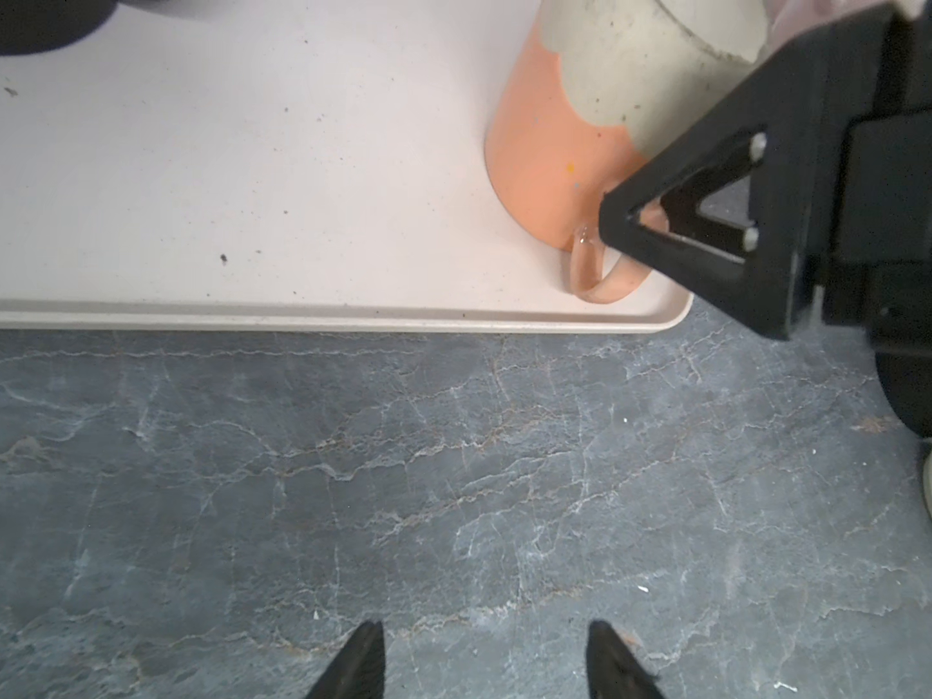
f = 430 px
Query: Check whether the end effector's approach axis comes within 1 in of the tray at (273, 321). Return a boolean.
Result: false
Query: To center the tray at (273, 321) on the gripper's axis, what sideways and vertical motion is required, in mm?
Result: left: 73; up: 41
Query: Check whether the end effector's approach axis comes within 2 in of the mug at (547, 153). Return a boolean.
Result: false
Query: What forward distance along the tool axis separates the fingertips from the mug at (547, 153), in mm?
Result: 141
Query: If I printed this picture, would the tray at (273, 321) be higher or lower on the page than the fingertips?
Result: higher
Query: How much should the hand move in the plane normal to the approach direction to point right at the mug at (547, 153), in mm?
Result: right: 28; up: 91
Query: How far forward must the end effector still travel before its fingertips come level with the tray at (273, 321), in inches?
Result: 3.4
